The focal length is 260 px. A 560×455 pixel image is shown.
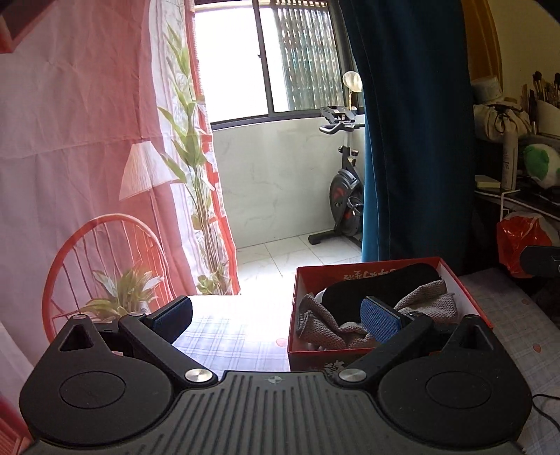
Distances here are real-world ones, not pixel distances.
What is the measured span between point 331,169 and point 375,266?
5.899ft

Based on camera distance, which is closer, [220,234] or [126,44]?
[126,44]

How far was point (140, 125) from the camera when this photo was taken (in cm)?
53.7

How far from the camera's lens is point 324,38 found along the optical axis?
1.90 m

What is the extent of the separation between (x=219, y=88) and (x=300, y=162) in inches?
36.24

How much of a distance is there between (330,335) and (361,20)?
2.061ft

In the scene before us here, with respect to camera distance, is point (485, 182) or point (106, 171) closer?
point (106, 171)

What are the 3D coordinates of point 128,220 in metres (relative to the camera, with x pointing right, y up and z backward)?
(-0.320, 0.034, -0.508)

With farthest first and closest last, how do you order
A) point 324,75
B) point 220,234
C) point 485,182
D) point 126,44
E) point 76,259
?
point 324,75
point 220,234
point 485,182
point 126,44
point 76,259

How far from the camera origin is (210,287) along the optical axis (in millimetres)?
924

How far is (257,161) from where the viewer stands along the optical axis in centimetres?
201.4

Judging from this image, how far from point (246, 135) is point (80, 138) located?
5.579 feet

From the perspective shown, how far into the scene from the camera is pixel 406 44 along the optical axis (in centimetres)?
39.1

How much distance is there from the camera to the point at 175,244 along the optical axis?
27.93 inches

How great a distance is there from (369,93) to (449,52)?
0.753 feet

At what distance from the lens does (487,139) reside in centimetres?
50.5

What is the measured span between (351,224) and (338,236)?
10.20 inches

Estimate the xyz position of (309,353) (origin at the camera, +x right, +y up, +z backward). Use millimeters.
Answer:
(42, -148, -307)

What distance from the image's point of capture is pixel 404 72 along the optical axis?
430 mm

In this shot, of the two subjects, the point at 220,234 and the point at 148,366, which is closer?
the point at 148,366

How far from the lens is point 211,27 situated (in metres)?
1.63

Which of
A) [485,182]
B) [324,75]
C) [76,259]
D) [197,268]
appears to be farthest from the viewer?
[324,75]

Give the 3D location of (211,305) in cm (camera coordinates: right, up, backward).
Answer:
(-16.8, -17.9, -64.9)
